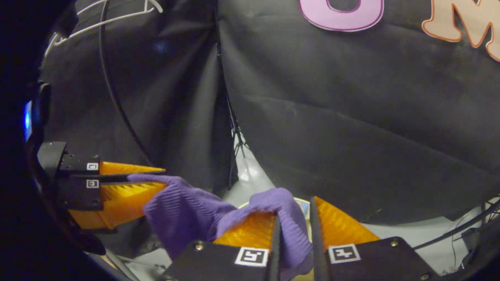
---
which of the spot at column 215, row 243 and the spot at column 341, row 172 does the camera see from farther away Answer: the spot at column 341, row 172
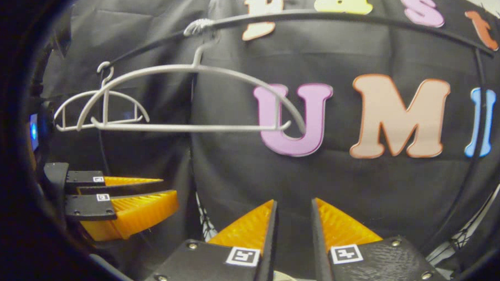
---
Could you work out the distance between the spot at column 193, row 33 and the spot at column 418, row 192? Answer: 0.867 m
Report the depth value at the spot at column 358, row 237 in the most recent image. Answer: 0.073 m
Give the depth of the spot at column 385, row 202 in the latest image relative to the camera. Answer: 0.496 m
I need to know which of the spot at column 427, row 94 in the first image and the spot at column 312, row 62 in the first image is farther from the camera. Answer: the spot at column 312, row 62 in the first image
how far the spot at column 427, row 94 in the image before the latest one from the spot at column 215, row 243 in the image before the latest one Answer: 0.572 m
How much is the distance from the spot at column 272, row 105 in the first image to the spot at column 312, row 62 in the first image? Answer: 0.257 m
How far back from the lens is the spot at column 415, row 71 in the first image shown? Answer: 0.275 m
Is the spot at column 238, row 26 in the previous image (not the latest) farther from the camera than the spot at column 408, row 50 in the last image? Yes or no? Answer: yes
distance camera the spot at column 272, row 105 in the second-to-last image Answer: 0.674 m
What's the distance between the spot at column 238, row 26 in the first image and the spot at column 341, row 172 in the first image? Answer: 0.790 m
